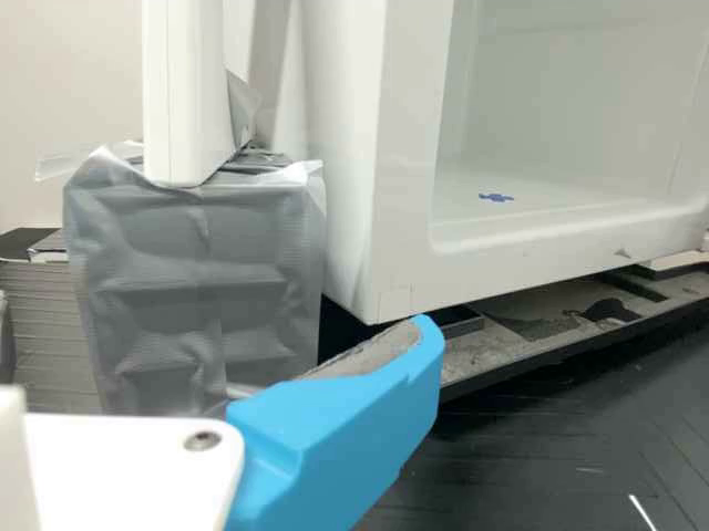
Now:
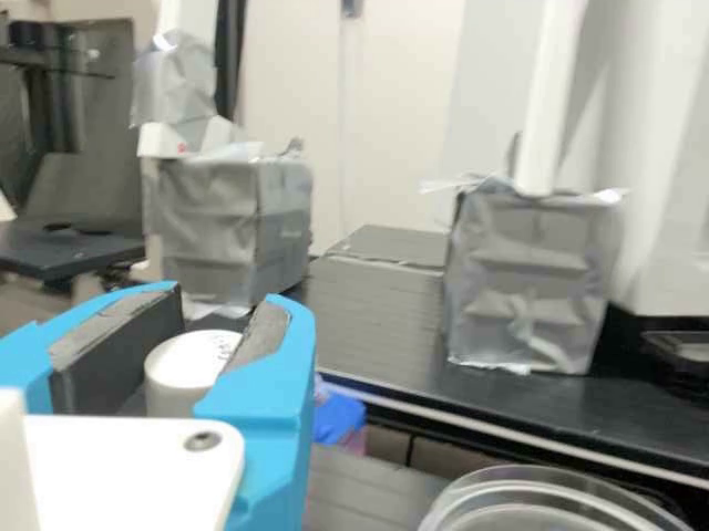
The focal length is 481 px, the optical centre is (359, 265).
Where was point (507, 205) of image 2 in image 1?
[136, 202]
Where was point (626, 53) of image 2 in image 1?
out of view
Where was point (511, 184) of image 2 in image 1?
[133, 168]
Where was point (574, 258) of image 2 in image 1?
[263, 269]
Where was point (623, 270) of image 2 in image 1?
[346, 266]
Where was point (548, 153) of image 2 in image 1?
[184, 112]
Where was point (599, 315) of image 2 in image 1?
[316, 339]
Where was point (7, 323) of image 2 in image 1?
out of view
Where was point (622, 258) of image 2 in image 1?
[343, 249]
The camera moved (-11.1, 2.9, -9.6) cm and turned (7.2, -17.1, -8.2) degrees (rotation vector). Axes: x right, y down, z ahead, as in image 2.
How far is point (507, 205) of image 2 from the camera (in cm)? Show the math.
In image 1: (136, 202)
Lens distortion: small
With the camera's turn undone = (136, 202) rotated by (-7.2, 17.1, 8.2) degrees = (300, 247)
Shift in x = 300 - 507 = -207 px
Pixels from centre = 300 - 359 = -59 px
Depth = (focal length * move right - pixels from centre * move ahead) / shift = (481 * (-11.1) - (-59) * (-9.6)) / (-207) = (-5339.1 - 566.4) / (-207) = -5905.5 / (-207) = 28.5 cm
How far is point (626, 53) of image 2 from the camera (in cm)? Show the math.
In image 1: out of view, so can't triangulate
Depth by eye ≈ 32.1 cm
